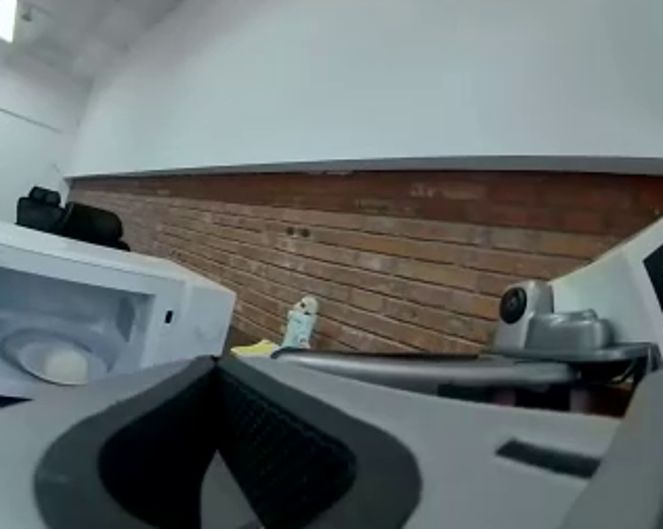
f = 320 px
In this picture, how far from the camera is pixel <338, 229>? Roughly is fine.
About 111 cm

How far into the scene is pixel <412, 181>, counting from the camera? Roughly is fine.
About 99 cm

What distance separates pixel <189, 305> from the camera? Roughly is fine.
About 49 cm

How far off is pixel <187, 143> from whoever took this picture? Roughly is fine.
About 147 cm

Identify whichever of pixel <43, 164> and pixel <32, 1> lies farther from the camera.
Pixel <43, 164>

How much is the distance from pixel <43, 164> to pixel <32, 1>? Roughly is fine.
About 228 cm

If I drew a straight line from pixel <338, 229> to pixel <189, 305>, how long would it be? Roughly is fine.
About 69 cm

